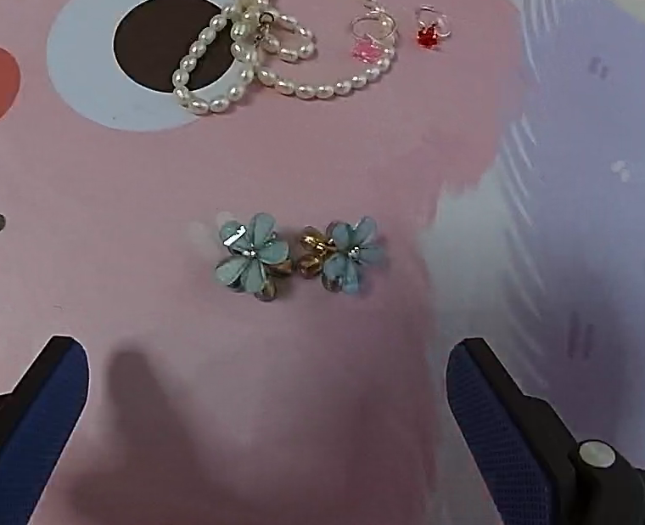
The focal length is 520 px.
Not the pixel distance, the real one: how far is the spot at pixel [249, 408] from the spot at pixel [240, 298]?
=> about 1.2 in
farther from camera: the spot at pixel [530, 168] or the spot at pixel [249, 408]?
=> the spot at pixel [530, 168]
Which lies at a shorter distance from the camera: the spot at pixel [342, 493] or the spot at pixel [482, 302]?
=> the spot at pixel [342, 493]
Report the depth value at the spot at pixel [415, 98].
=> about 6.9 in
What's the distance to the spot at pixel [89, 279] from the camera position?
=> about 5.3 in
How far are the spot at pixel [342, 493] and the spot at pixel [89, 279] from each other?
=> about 3.7 in
